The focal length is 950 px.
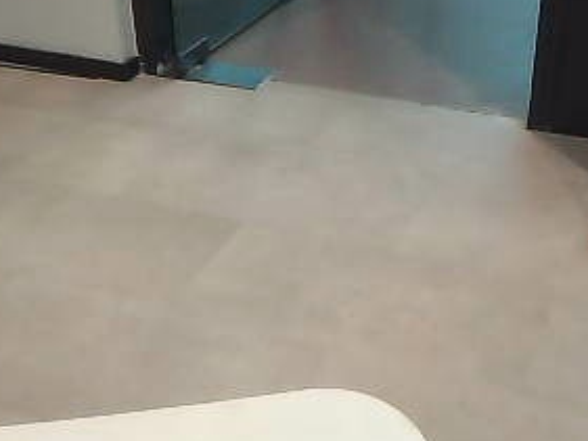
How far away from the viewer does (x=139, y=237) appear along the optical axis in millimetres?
1912

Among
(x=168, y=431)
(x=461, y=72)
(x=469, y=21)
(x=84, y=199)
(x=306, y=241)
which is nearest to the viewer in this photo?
(x=168, y=431)

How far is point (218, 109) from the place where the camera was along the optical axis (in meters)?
2.449

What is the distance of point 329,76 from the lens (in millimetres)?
2631

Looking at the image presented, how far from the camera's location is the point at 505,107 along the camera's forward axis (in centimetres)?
241.9

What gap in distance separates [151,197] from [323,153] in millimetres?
424

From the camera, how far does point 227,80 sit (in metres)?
2.619

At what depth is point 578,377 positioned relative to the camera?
4.939 ft

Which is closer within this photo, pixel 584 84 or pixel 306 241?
pixel 306 241

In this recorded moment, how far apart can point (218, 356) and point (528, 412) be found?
503 mm

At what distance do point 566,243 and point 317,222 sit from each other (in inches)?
19.47

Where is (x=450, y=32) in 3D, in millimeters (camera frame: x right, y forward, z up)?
(485, 2917, 583)

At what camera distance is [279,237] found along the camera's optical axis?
6.225 ft

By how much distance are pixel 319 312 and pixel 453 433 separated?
0.363 meters

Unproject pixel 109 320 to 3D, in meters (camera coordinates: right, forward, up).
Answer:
(-0.322, 1.676, -0.175)

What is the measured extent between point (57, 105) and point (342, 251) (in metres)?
1.025

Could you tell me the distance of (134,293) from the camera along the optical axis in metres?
1.744

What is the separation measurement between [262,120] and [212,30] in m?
0.542

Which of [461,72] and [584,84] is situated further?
[461,72]

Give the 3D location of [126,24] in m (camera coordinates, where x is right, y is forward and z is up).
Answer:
(-0.454, 2.580, 0.534)

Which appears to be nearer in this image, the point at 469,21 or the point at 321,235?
the point at 321,235

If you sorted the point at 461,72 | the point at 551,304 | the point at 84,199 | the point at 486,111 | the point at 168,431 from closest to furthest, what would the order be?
1. the point at 168,431
2. the point at 551,304
3. the point at 84,199
4. the point at 486,111
5. the point at 461,72

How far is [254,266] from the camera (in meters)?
1.809
